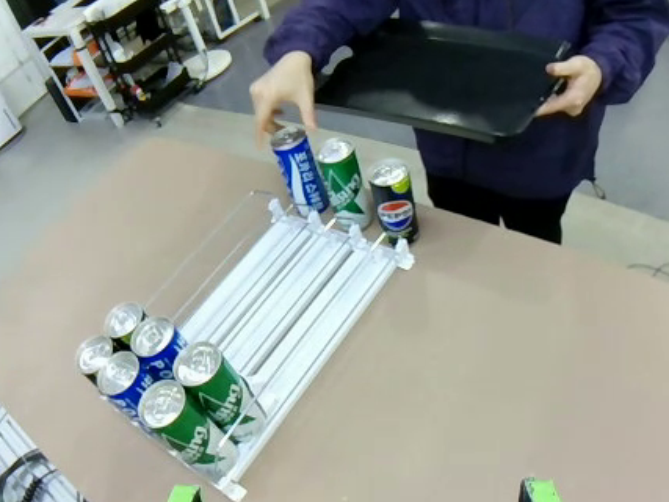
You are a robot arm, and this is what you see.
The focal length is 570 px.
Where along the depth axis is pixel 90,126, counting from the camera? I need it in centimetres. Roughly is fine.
336 centimetres, roughly.
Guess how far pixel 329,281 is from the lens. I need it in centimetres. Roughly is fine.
Maybe 75 centimetres.
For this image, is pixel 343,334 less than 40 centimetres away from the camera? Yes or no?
no
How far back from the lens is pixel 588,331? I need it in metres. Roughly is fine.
Its depth is about 0.61 metres.
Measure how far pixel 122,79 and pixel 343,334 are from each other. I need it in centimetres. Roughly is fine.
Just about 275 centimetres.
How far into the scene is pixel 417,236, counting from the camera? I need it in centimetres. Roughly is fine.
78 centimetres or so.
